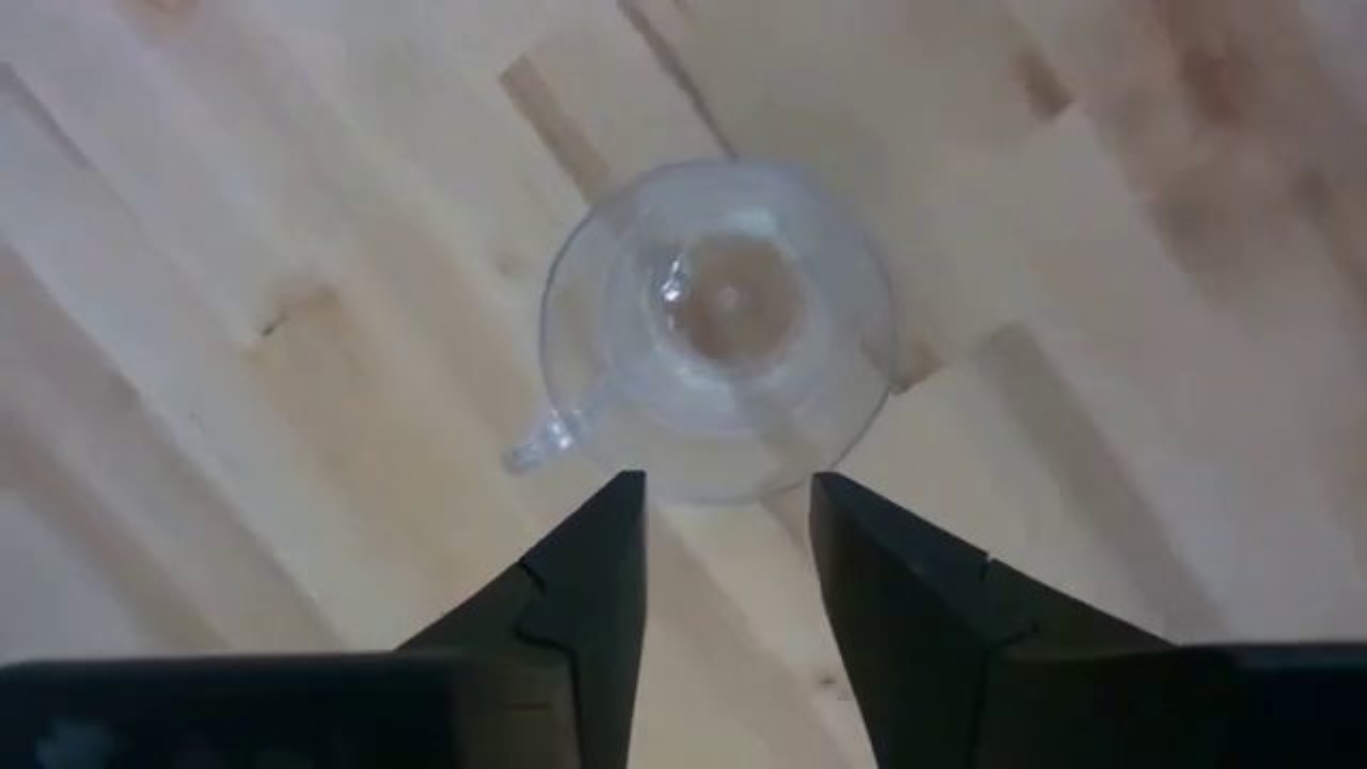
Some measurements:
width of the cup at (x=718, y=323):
11.4 centimetres
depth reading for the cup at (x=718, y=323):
22.3 centimetres
